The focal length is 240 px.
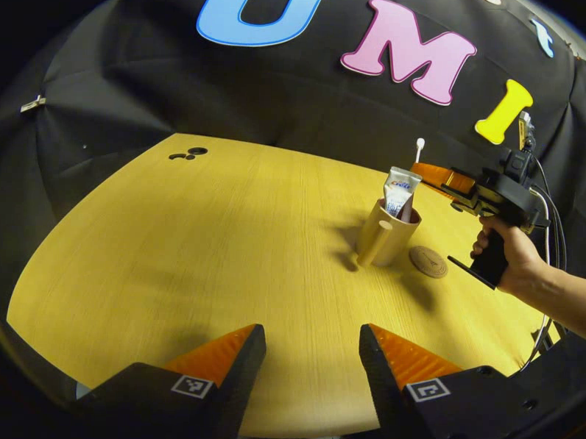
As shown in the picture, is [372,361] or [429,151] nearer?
[372,361]

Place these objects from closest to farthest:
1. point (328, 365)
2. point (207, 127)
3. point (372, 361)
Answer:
point (372, 361), point (328, 365), point (207, 127)

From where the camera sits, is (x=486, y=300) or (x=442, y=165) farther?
(x=442, y=165)

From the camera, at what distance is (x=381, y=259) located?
35.4cm

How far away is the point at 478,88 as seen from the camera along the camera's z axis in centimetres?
43.1

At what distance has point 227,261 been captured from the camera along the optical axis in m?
0.309

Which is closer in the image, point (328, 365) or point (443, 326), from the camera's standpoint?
point (328, 365)

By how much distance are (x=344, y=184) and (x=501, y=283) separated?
45.8 centimetres

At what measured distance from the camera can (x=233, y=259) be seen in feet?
1.035

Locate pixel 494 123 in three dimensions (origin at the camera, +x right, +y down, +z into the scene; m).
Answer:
(0.651, -0.375, 0.503)

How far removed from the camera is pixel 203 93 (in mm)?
524

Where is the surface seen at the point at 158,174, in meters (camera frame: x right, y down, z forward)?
(-0.291, -0.110, 0.442)

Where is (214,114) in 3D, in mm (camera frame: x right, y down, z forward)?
(-229, -338, 585)

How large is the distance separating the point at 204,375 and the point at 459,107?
0.821 m

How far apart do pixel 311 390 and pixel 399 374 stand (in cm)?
16.1

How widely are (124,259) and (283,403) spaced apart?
282mm

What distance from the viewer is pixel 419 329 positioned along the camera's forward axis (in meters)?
0.268

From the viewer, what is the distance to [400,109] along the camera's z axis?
543 millimetres

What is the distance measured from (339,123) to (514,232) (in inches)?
21.50

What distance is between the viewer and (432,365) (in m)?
0.080

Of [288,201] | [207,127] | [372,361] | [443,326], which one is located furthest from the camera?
[207,127]

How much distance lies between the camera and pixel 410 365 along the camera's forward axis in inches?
3.35

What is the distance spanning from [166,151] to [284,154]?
1.089 feet
